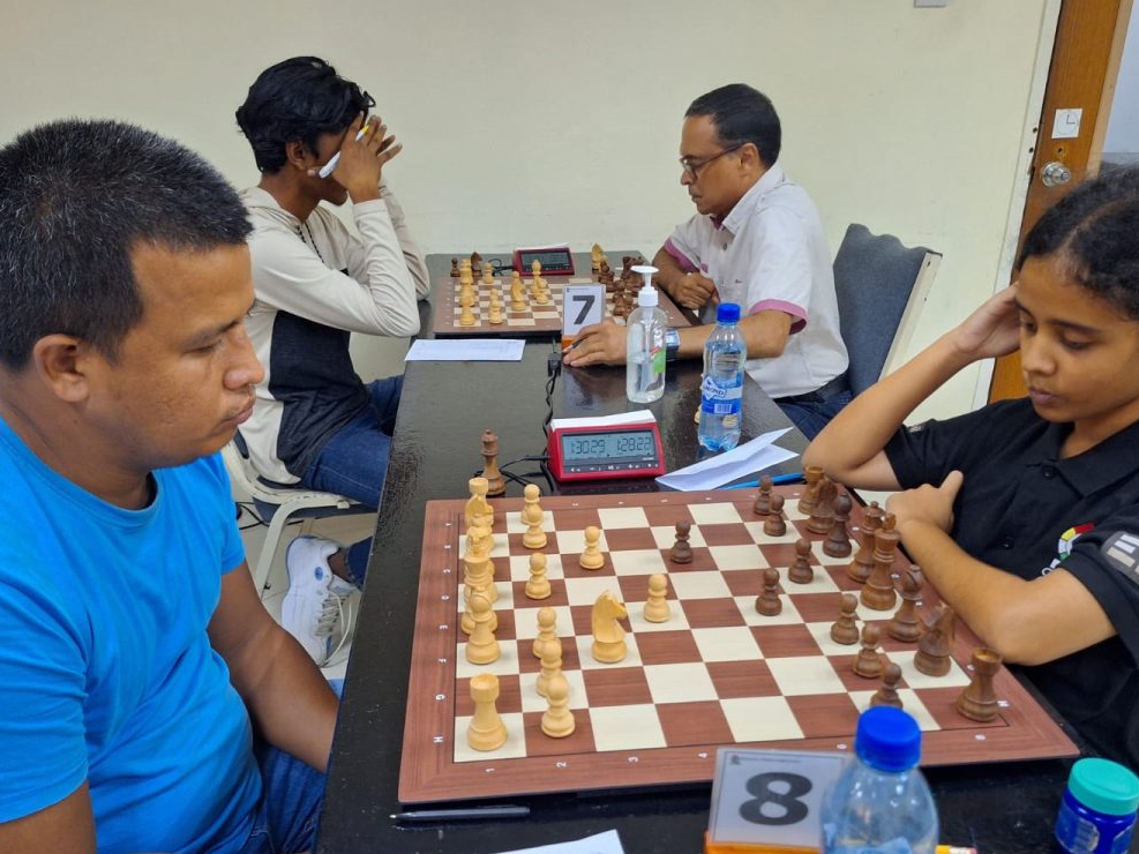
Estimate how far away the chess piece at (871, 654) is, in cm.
106.0
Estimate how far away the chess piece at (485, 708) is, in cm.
96.4
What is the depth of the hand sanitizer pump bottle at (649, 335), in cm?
200.2
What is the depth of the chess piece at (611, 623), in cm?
111.6
